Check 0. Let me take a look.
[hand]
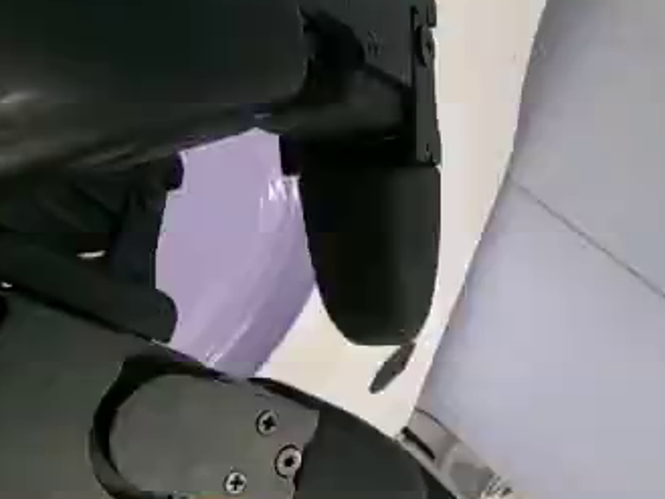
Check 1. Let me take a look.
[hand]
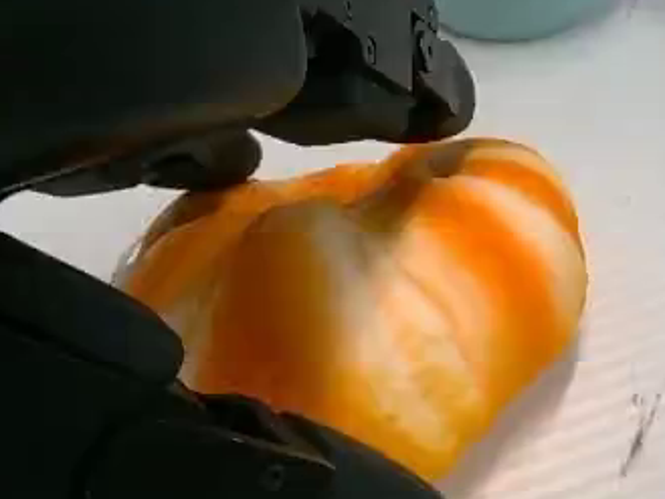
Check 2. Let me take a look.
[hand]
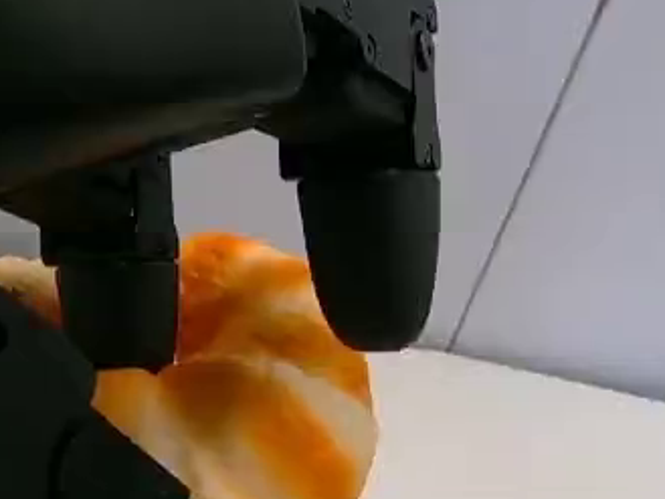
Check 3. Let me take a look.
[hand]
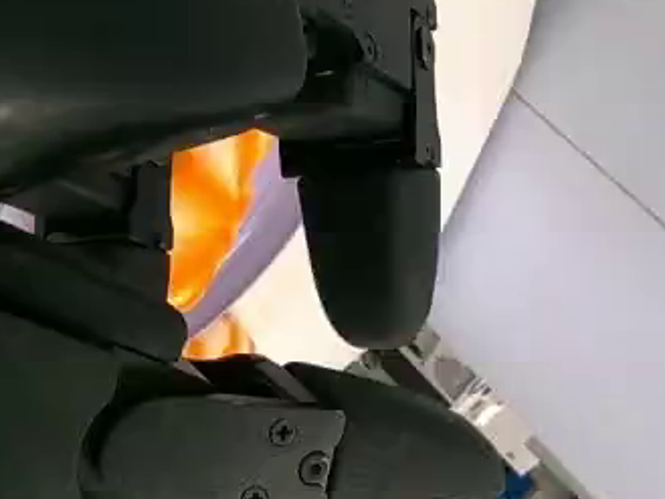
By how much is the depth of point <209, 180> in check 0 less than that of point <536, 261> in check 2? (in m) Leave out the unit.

0.201

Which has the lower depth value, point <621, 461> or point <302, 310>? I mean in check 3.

point <302, 310>

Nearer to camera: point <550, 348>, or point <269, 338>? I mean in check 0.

point <269, 338>

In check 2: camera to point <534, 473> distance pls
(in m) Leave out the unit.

0.413

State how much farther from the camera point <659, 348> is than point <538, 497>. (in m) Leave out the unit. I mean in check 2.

0.154

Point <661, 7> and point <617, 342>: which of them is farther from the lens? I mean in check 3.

point <617, 342>

